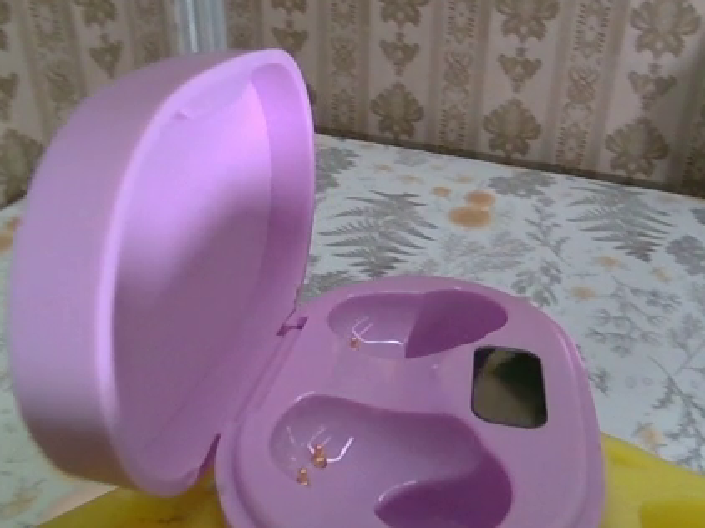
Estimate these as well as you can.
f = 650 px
The range from the camera to the purple charging case at (418, 448) is 7 cm.
Along the optical axis, the spot at pixel (329, 89) is offset behind the spot at pixel (583, 453) by 74 cm.
For the spot at pixel (19, 2) versus the lid at (159, 264), the deeper object is the spot at pixel (19, 2).
The spot at pixel (179, 201) appears at a camera distance of 8 cm.
